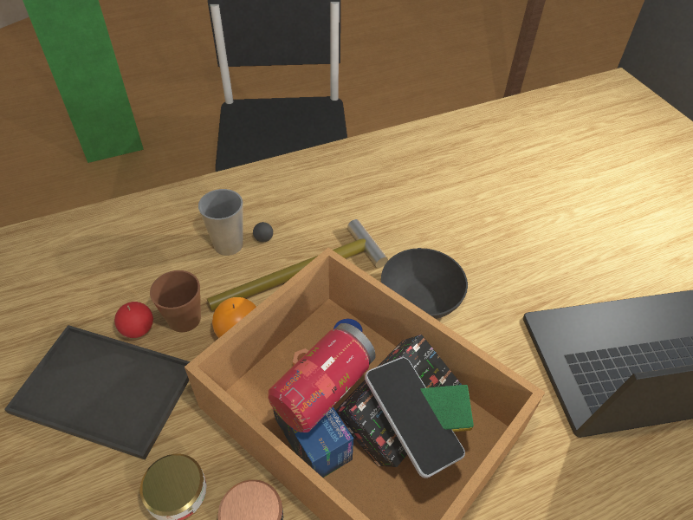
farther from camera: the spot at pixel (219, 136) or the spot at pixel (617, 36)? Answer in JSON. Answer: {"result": "spot at pixel (617, 36)"}
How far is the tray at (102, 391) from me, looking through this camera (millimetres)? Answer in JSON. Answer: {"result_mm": 933}
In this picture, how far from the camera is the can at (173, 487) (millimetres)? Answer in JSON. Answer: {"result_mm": 806}
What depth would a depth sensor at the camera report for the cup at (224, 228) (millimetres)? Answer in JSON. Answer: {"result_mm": 1057}
